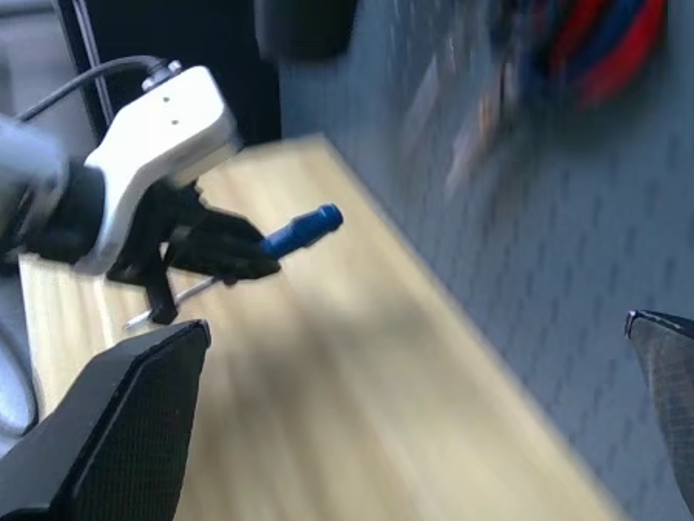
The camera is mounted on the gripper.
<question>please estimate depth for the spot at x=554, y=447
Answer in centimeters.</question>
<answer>I'd say 37.1 cm.</answer>
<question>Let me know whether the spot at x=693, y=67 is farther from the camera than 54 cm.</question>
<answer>Nope.</answer>
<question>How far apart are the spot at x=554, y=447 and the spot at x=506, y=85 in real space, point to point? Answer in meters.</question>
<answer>Straight line: 0.222 m.</answer>
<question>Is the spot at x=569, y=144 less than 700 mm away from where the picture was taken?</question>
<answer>Yep.</answer>
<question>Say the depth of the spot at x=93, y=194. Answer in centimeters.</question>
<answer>I'd estimate 30.4 cm.</answer>
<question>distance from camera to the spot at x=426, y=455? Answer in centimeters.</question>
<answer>36.7 cm or so.</answer>
